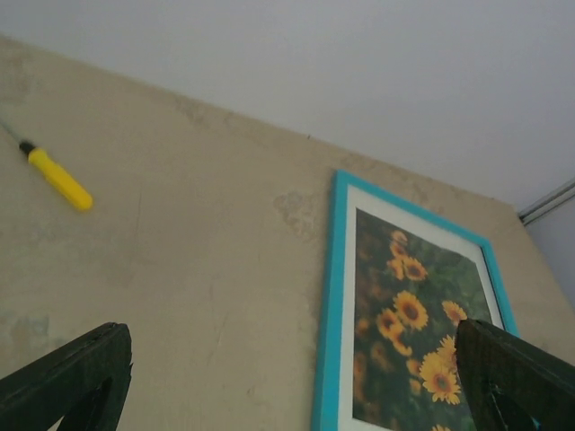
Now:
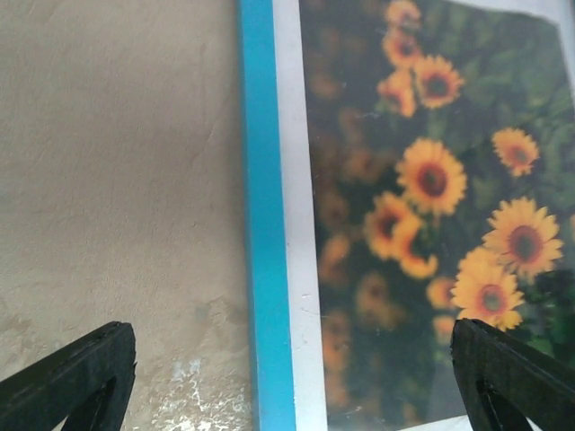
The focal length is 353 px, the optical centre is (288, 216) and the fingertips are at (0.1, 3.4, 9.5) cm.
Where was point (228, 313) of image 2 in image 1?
out of view
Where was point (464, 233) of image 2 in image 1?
[427, 343]
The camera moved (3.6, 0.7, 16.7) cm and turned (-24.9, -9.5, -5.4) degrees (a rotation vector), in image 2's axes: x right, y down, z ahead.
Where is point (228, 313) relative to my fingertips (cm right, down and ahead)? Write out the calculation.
In image 1: out of view, so can't triangulate
Depth ≈ 19.9 cm
Right of the camera = (x - centre x) × depth / focal length = (228 - 288) × 19.9 / 353 = -3.4 cm
Down from the camera = (y - centre y) × depth / focal length = (313 - 216) × 19.9 / 353 = 5.5 cm
Offset = (right, down, depth) - fingertips = (-3.4, 5.5, 19.9) - (0.1, 3.4, 9.5) = (-3.5, 2.1, 10.4) cm
If I closed now, would that point be between the fingertips? no
